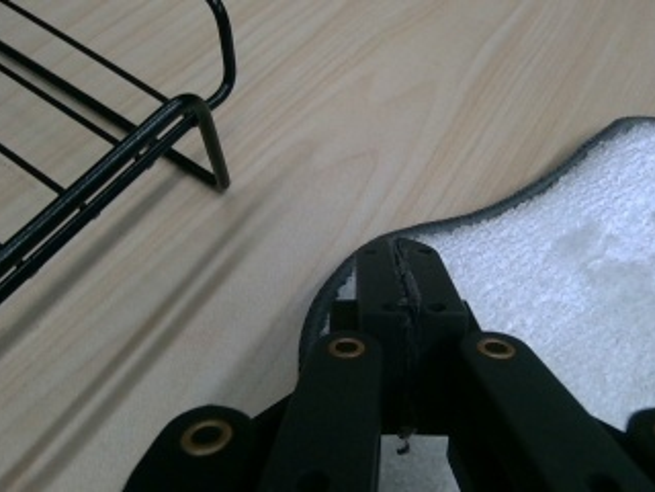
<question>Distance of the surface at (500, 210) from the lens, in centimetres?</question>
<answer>14.0</answer>
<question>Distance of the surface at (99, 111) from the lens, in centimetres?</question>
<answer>16.4</answer>
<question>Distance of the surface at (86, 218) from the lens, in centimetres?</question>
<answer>10.4</answer>
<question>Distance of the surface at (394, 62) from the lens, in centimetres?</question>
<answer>17.6</answer>
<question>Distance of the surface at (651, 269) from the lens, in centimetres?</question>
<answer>12.8</answer>
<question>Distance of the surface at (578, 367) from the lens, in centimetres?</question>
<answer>11.8</answer>
